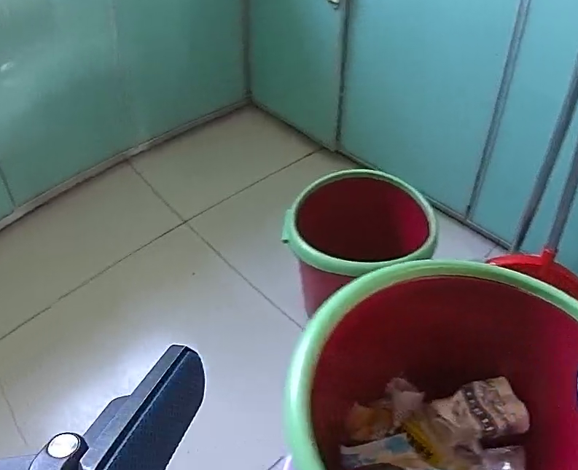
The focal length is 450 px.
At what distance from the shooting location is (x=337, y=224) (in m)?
0.837

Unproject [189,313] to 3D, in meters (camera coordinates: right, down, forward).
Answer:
(-0.207, 0.159, 0.895)

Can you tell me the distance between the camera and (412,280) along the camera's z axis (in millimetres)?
325

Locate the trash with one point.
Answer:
[441,465]

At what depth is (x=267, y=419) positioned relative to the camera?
725 mm

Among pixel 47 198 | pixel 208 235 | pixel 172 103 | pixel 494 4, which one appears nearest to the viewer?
pixel 494 4

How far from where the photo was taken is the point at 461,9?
73.8 cm

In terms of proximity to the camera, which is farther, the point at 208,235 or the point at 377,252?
the point at 208,235

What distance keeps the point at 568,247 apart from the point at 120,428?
3.097 ft

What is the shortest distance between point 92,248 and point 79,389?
37.8cm

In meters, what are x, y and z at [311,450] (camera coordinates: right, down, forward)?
(0.008, 0.119, 0.228)

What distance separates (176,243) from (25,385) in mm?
488

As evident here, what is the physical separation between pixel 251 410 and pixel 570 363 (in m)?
0.565

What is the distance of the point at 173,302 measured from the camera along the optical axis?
91.7cm

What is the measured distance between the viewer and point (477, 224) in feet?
3.184

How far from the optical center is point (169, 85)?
1.240 m

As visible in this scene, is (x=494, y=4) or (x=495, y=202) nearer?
(x=494, y=4)

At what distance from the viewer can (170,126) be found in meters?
1.325
